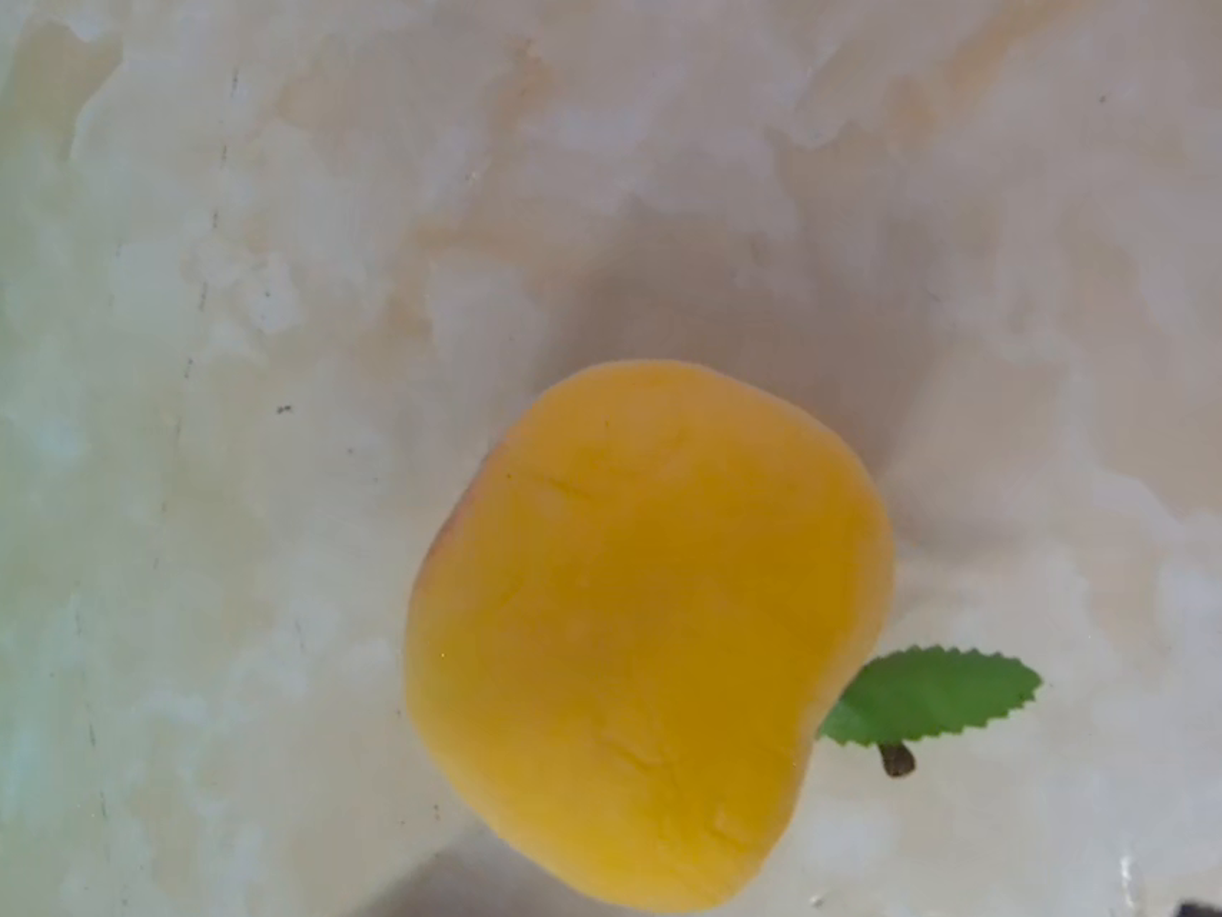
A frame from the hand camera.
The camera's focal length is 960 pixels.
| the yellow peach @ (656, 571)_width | 6.0 cm. |
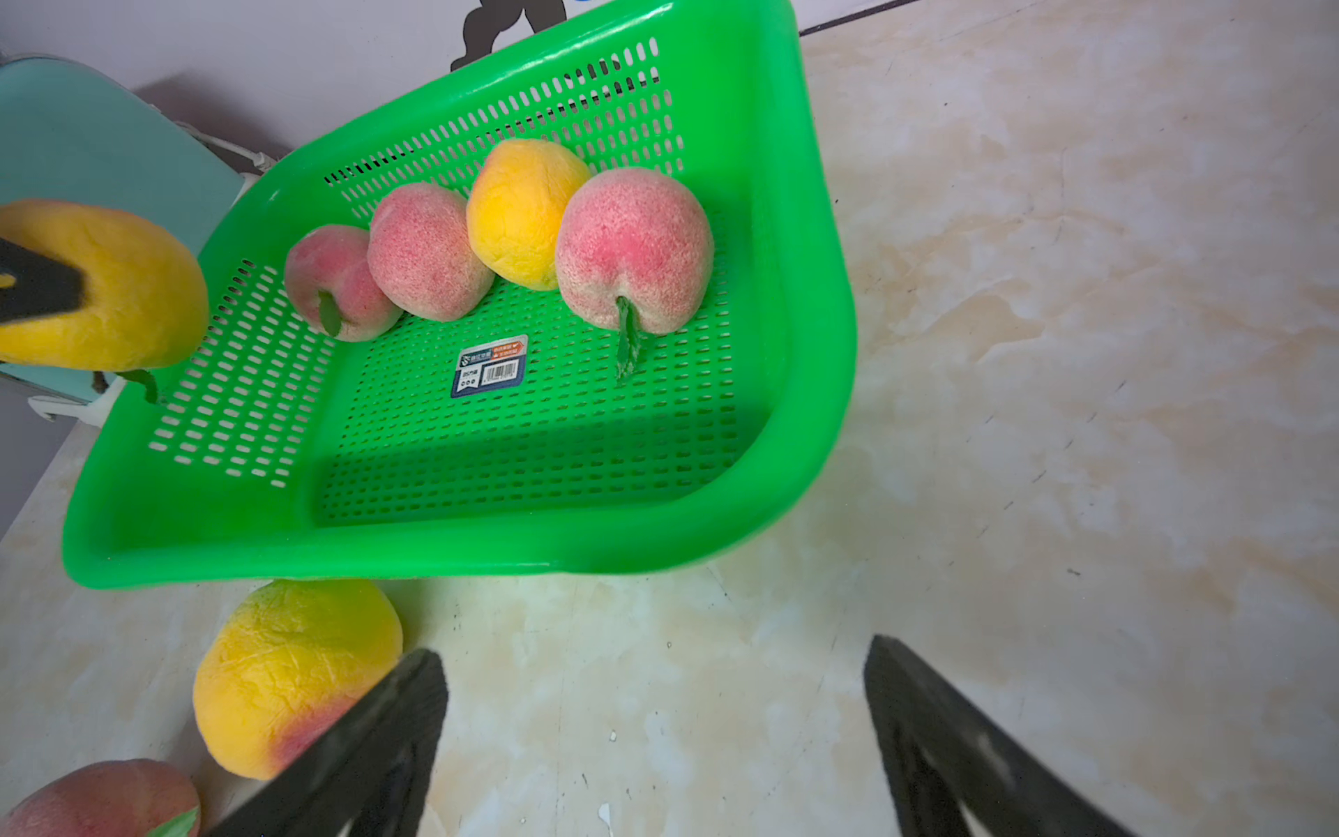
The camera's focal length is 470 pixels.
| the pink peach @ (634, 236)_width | 7.5 cm. |
